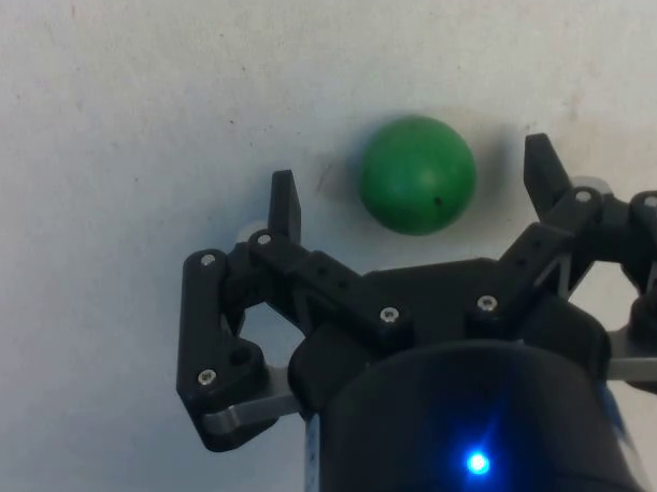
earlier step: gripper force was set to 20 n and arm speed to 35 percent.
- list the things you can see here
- green ball, black gripper, pale surface
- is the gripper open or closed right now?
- it's open
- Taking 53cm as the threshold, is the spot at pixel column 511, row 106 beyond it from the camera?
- no
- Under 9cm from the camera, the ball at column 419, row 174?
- no
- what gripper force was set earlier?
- the gripper force was set to 20 n.
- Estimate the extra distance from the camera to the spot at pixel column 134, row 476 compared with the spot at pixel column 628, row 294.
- 7.9cm
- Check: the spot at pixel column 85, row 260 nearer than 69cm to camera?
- yes
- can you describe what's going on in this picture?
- a black robot gripper is reaching in from the bottom over a pale, slightly marked surface. a green ball sits between its two fingers, and a blue light is glowing on the gripper's body.
